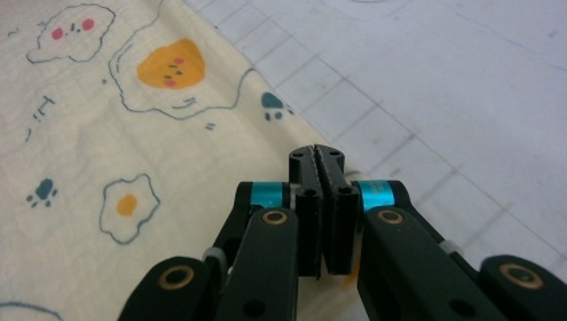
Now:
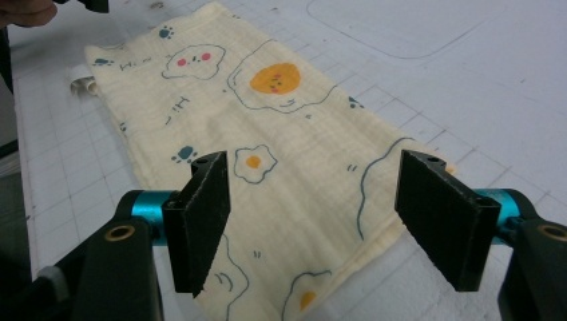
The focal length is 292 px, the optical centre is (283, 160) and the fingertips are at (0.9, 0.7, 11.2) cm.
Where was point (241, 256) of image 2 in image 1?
out of view
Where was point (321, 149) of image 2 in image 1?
[223, 182]
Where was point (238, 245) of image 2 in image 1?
out of view
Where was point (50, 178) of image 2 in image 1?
out of view
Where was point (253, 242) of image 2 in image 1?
out of view
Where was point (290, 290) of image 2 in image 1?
out of view
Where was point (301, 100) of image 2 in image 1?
[204, 101]
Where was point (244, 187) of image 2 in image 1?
[109, 251]
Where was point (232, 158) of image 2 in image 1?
[100, 199]
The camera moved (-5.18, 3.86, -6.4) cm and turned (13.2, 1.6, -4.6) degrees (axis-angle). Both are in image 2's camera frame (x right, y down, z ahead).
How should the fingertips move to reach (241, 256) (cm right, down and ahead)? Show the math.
Match in image 1: out of view, so can't triangulate
Depth ≈ 13.7 cm
Right of the camera = (x - centre x) × depth / focal length = (241 - 283) × 13.7 / 292 = -2.0 cm
Down from the camera = (y - centre y) × depth / focal length = (256 - 160) × 13.7 / 292 = 4.5 cm
From the fingertips = (right, down, depth) - fingertips = (-2.0, 4.5, 13.7) - (0.9, 0.7, 11.2) = (-2.9, 3.8, 2.5) cm
Between the fingers? no
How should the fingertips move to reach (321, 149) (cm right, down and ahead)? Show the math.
Match in image 1: (223, 182)
Lens distortion: small
Corrected for the turn = (223, 182) rotated by (-13.2, -1.6, 4.6) degrees = (207, 247)
Disparity in x = 207 - 321 = -114 px
Pixels from centre = 207 - 283 = -76 px
Depth = (focal length × move right - pixels from centre × move ahead) / disparity = (292 × (-5.18) - (-76) × (-6.4)) / (-114) = (-1512.56 - 486.4) / (-114) = -1998.96 / (-114) = 17.5 cm
Right of the camera = (x - centre x) × depth / focal length = (321 - 283) × 17.5 / 292 = 2.3 cm
Down from the camera = (y - centre y) × depth / focal length = (149 - 160) × 17.5 / 292 = -0.7 cm
From the fingertips = (right, down, depth) - fingertips = (2.3, -0.7, 17.5) - (0.9, 0.7, 11.2) = (1.4, -1.4, 6.3) cm
Between the fingers? no
